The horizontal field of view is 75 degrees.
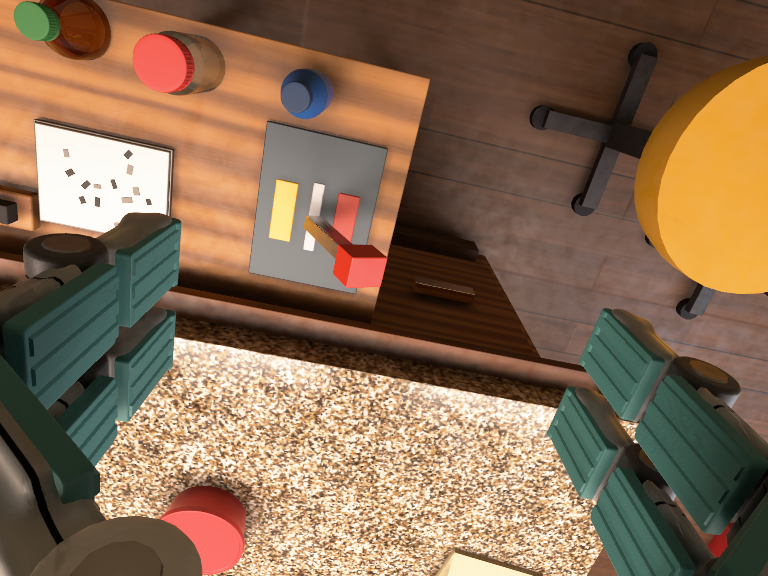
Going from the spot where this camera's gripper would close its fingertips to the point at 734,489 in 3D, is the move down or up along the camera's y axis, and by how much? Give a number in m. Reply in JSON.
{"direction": "down", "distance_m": 0.023}

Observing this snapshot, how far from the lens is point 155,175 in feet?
2.292

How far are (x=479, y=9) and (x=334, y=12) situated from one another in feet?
1.318

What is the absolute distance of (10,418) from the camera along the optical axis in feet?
0.198

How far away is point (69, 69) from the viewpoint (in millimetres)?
654

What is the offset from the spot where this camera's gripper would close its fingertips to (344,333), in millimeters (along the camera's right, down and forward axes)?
(-60, 55, 606)

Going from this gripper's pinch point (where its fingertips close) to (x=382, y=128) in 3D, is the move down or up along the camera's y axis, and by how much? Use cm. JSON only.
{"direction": "up", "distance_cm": 23.5}

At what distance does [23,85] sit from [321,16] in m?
0.918

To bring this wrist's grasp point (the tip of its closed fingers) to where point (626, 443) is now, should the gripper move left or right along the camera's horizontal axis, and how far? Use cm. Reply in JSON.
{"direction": "right", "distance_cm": 6.6}

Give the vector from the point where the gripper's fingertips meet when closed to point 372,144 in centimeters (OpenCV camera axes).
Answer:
(-1.6, -21.5, 54.4)

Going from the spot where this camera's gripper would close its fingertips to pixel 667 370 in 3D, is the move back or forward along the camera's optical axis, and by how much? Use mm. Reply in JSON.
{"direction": "back", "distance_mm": 27}

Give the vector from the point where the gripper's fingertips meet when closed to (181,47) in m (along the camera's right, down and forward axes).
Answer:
(-0.217, -0.272, 0.383)

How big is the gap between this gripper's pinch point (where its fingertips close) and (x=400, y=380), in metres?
0.589

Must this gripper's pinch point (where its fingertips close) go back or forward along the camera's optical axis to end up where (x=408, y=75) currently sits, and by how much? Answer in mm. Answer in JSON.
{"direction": "forward", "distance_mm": 510}

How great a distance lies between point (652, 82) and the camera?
1451 millimetres

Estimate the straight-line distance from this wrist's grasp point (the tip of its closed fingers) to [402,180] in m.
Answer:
0.592

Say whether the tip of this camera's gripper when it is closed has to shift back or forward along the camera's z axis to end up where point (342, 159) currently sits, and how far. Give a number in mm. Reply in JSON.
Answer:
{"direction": "forward", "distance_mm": 549}

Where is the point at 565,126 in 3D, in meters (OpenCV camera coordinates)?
(0.528, -0.470, 1.442)

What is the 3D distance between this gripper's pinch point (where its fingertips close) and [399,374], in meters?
0.596

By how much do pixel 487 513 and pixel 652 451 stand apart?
0.806 metres
